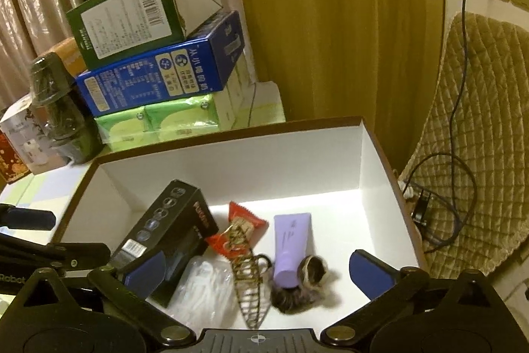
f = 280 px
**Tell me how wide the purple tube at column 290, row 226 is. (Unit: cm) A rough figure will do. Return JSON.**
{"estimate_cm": 3}

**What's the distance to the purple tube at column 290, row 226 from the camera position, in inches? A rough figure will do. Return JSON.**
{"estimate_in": 13}

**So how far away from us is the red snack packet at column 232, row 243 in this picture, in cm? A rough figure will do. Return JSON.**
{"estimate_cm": 32}

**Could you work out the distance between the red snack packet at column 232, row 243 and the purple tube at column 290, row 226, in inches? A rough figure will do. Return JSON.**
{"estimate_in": 3}

